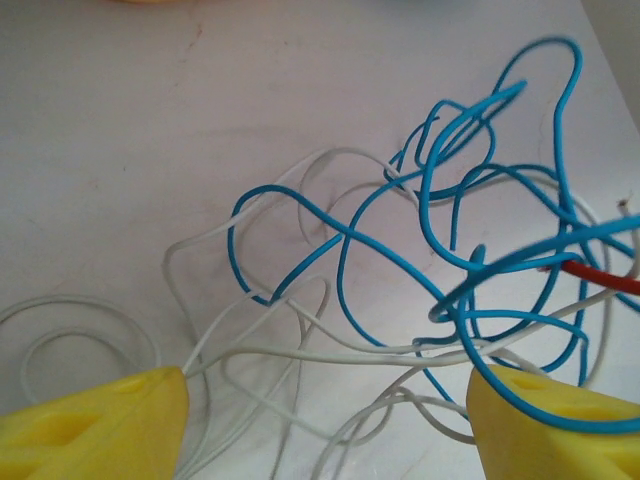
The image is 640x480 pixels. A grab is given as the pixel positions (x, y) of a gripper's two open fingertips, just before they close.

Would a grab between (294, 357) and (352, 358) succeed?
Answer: No

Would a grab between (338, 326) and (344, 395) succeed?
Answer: Yes

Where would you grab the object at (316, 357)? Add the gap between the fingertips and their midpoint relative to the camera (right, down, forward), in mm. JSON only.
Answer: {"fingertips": [[323, 395], [326, 322]], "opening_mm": 27, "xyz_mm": [2, 46, 152]}

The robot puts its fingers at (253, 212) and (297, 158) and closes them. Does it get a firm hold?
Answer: No

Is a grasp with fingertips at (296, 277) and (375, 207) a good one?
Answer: Yes

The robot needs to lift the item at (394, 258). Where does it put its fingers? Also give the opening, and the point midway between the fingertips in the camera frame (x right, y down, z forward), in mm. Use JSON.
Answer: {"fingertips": [[331, 267], [356, 216]], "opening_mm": 29, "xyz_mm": [10, 1, 172]}

